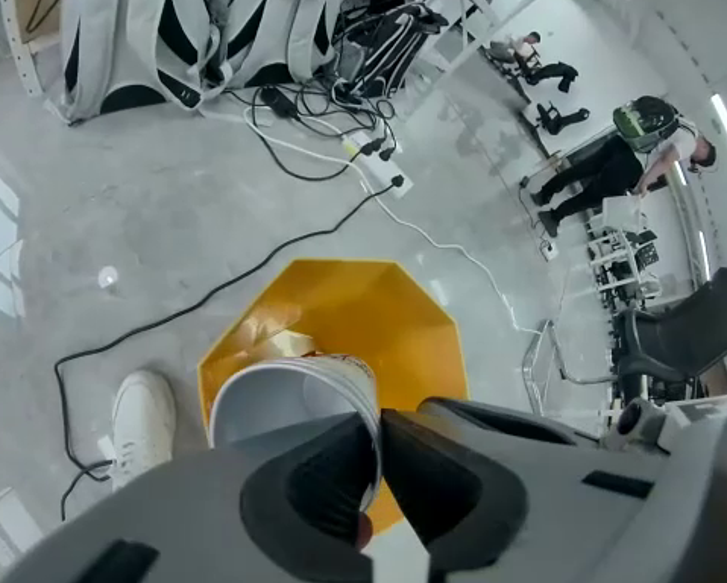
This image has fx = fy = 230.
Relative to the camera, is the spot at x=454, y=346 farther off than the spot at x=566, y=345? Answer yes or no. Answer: no
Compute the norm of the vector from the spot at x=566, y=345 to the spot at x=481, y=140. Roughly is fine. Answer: I get 1.55m.
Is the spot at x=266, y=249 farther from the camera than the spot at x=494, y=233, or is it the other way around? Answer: The spot at x=494, y=233 is the farther one.
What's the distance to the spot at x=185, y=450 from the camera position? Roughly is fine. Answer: 0.28m, roughly.
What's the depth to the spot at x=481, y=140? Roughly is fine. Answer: Close to 1.37m.
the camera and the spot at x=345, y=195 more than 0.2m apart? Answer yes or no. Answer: yes
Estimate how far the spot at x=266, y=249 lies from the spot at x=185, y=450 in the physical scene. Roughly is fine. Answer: Around 0.40m.
